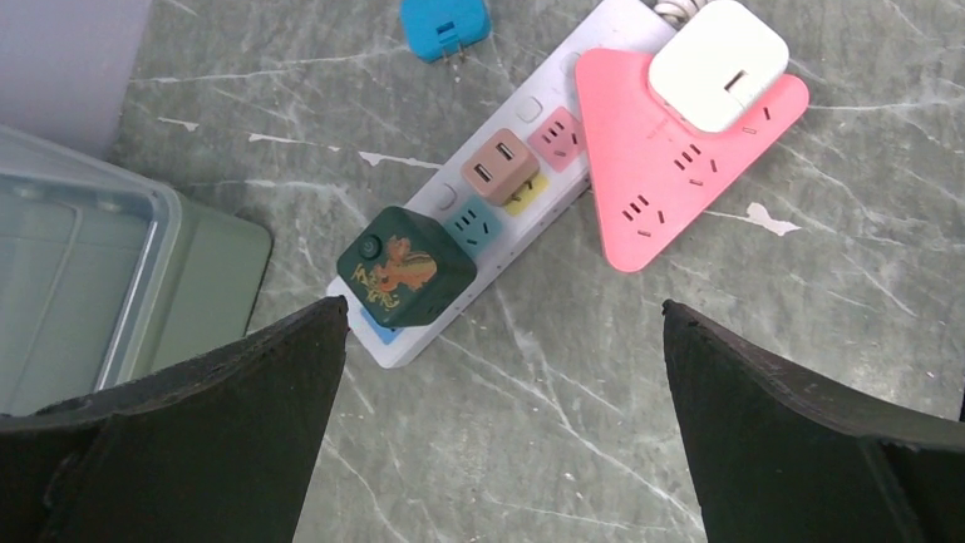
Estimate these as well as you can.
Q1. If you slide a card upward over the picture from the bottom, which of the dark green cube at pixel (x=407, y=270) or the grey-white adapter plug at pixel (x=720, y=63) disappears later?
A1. the grey-white adapter plug

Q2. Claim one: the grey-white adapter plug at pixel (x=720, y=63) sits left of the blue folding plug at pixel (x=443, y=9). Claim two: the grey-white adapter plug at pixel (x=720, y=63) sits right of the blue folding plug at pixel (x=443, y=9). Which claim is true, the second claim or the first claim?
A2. the second claim

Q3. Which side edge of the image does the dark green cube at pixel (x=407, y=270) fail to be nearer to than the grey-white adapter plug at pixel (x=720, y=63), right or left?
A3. right

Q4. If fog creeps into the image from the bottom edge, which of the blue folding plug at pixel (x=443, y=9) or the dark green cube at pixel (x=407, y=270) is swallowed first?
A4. the dark green cube

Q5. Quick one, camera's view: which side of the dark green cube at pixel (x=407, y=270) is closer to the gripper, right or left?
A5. right

